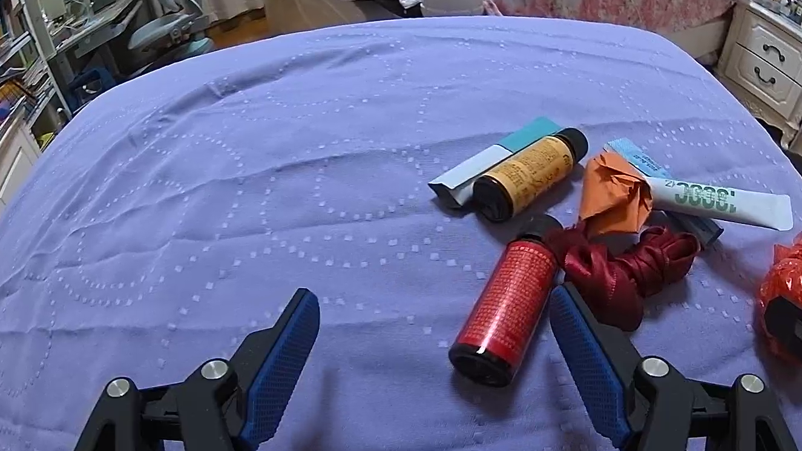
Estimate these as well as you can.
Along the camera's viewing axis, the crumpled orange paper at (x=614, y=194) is 141 millimetres out.
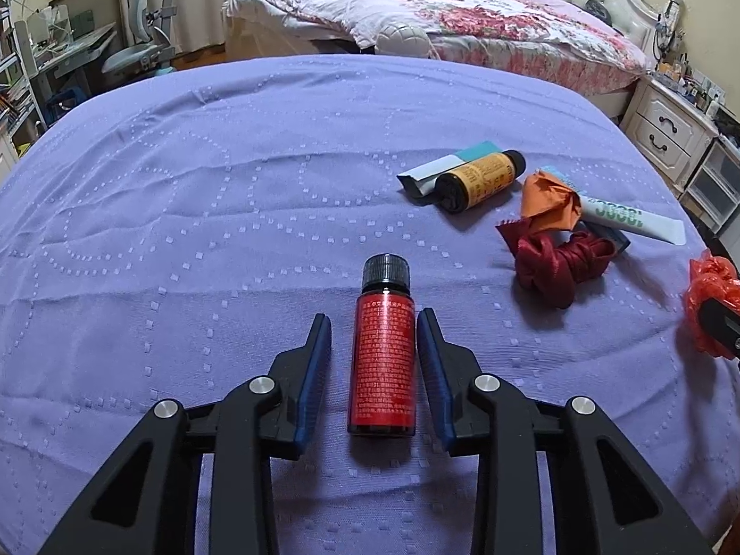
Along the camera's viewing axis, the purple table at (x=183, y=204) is 170 millimetres out.
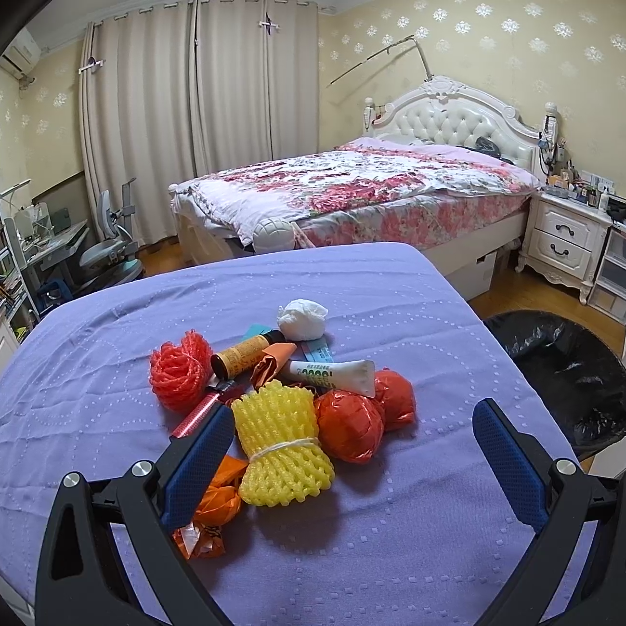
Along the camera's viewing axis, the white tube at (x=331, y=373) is 199 millimetres out.
